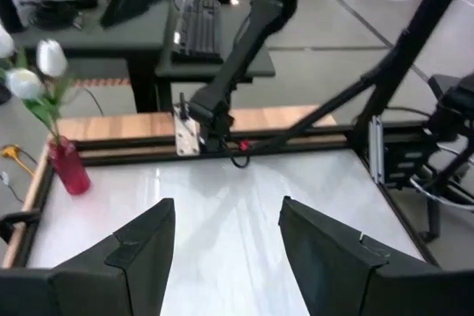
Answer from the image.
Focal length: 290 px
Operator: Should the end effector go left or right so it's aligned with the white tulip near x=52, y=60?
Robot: left
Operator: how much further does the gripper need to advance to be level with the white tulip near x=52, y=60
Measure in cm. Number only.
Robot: 28.3
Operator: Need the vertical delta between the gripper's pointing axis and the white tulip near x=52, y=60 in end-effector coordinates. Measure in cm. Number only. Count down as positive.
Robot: -5.3
